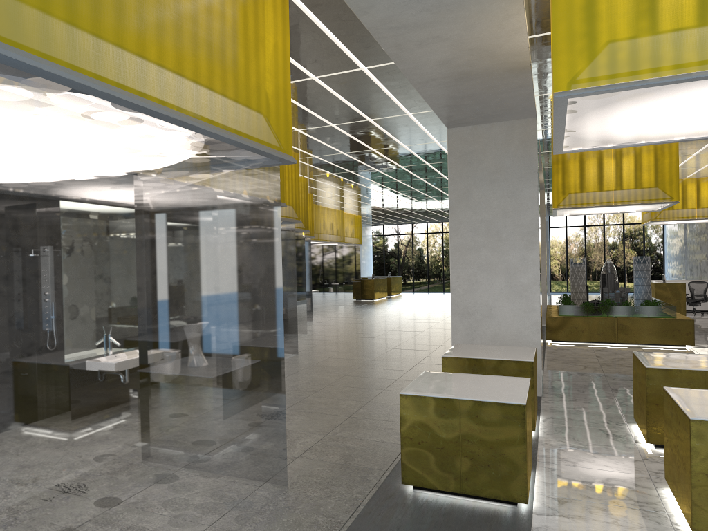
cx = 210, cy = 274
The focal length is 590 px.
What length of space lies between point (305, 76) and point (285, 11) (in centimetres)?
338

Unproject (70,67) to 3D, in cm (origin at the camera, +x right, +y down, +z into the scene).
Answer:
(-89, -133, 380)

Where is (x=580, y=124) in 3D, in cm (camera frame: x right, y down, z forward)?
(417, -168, 664)

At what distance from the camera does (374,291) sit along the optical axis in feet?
135

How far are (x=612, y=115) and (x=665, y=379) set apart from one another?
398 cm

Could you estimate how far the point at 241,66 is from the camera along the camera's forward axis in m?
5.91

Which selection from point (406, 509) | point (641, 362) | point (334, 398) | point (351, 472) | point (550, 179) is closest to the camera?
point (406, 509)

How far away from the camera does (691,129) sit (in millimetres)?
7026

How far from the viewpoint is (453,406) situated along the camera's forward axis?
6484 millimetres

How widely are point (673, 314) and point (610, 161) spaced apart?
4793 mm

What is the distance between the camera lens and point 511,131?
11.5 meters

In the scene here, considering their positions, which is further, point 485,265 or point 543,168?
point 543,168

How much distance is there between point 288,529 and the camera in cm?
591

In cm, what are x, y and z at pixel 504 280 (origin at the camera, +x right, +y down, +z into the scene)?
(579, 12, 1164)

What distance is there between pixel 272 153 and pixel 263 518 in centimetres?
389

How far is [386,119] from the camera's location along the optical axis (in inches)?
527

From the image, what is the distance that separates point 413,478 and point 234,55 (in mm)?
5002

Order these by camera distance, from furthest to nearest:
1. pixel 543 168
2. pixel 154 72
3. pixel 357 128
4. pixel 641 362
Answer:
pixel 543 168 > pixel 357 128 > pixel 641 362 > pixel 154 72

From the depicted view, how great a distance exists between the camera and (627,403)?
10676 millimetres

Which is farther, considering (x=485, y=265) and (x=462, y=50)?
(x=485, y=265)

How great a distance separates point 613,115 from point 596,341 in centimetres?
1421

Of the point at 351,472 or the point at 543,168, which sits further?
the point at 543,168

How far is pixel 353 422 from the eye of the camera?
386 inches
